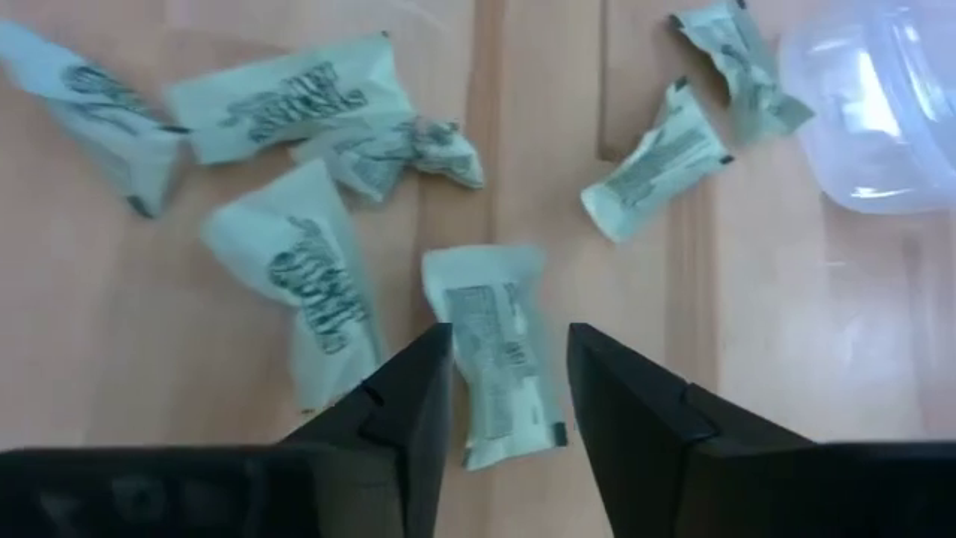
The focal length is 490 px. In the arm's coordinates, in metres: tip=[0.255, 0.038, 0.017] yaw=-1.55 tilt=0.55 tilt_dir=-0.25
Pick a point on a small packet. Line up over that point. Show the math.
Small packet: pixel (483, 278)
Spot straight below the gripper: (495, 350)
Error right in the picture ≈ -0.003 m
Error up in the picture ≈ 0.020 m
Picture right, in the arm's axes = (cos(yaw), sin(yaw)) = (cos(-1.55), sin(-1.55)) = (0.021, -1.000)
Picture up, in the arm's axes = (-sin(yaw), cos(yaw)) = (1.000, 0.021)
Move = error right * picture right + error up * picture up = -0.003 * (0.021, -1.000) + 0.020 * (1.000, 0.021) = (0.020, 0.003) m
New position = tip + move = (0.255, 0.038) + (0.020, 0.003) = (0.275, 0.041) m
Length of the move = sqrt(0.020^2 + 0.003^2) = 0.02022 m
Lined up already (within 0.02 m)? 0.02022 >= 0.02, so no
